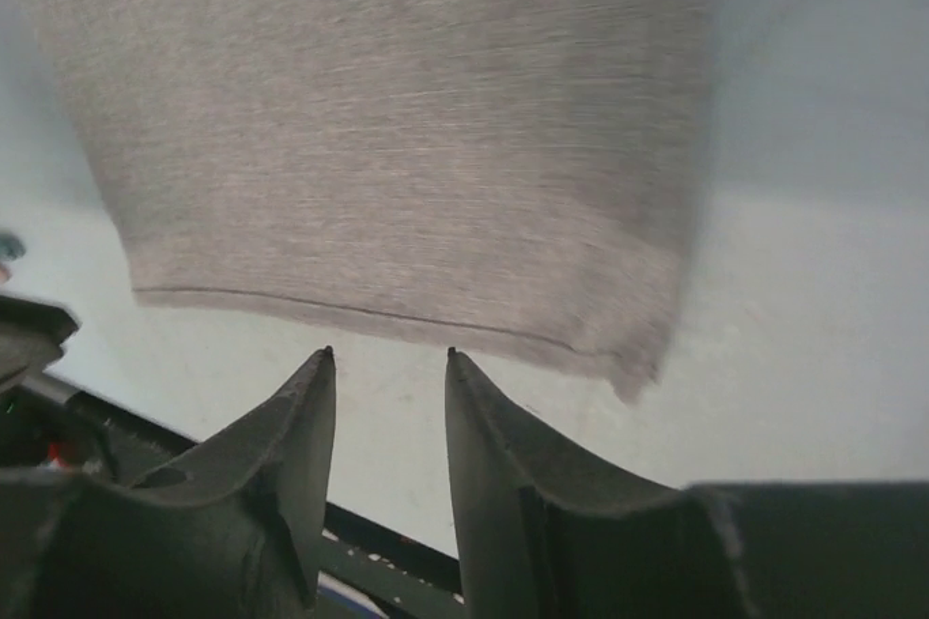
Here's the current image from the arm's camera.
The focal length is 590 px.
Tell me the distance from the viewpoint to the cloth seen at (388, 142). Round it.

about 0.20m

